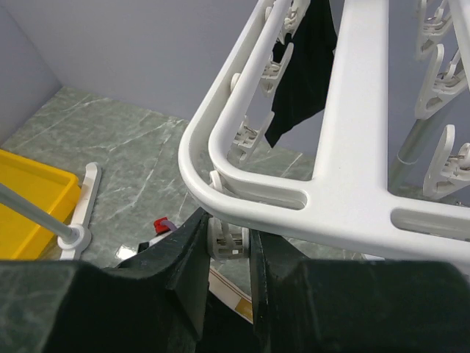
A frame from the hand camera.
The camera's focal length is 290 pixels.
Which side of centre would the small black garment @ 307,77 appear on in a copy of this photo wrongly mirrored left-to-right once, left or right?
left
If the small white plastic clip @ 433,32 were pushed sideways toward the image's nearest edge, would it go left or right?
right
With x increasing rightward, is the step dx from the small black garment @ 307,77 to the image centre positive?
no
